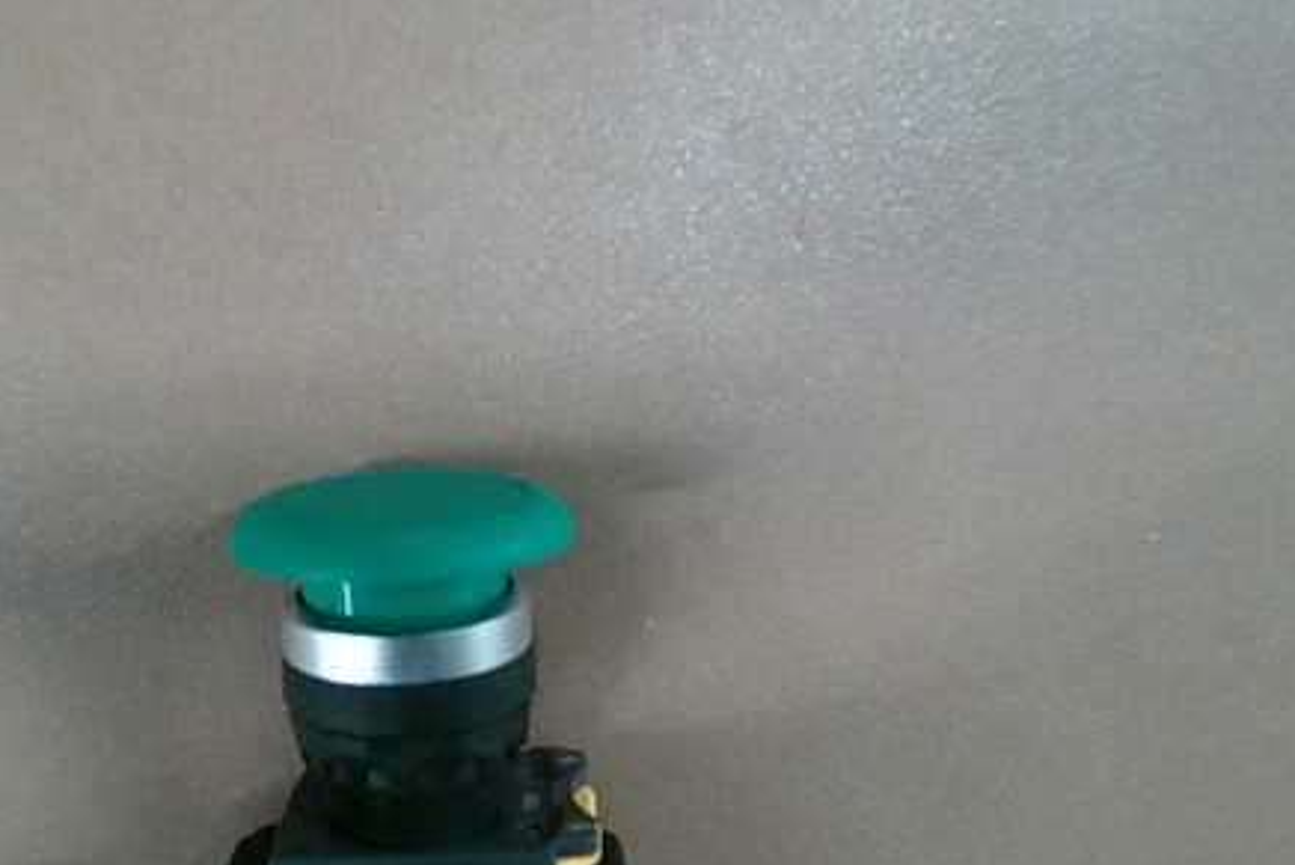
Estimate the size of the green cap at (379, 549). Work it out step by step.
Real size ~ 3.7 cm
Endpoints: (233, 549), (559, 549)
Apparent size = 559 - 233 = 326 px
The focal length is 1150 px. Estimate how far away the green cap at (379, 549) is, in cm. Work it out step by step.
Depth = focal length * real size / apparent size = 1150 * 3.7 / 326 = 13.1 cm
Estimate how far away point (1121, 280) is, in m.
0.145
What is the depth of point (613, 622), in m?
0.151
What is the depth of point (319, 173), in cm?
14.5
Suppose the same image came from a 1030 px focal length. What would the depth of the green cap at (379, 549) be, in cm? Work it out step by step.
Depth = focal length * real size / apparent size = 1030 * 3.7 / 326 = 11.7 cm
